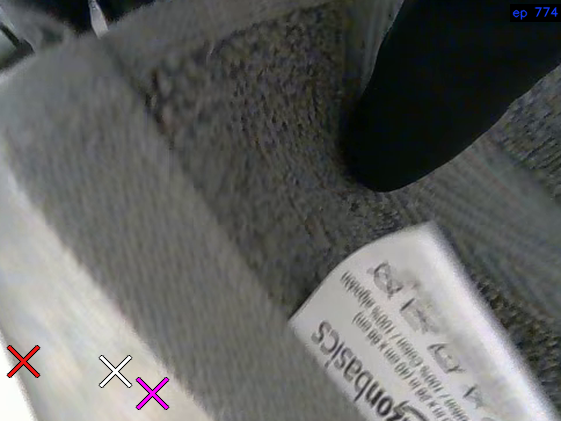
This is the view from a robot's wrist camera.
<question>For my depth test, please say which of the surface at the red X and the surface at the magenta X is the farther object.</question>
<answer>surface at the red X</answer>
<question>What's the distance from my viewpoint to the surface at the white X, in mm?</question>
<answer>606</answer>
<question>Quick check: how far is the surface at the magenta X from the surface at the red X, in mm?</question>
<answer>250</answer>
